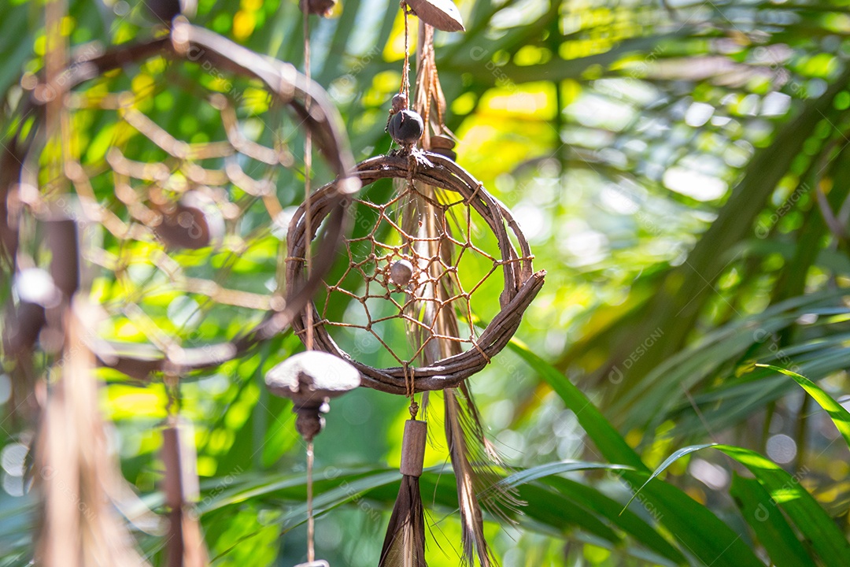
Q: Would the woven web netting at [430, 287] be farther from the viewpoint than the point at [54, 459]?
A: yep
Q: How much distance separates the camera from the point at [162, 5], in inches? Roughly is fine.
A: 11
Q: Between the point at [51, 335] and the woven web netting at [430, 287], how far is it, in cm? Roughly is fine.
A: 21
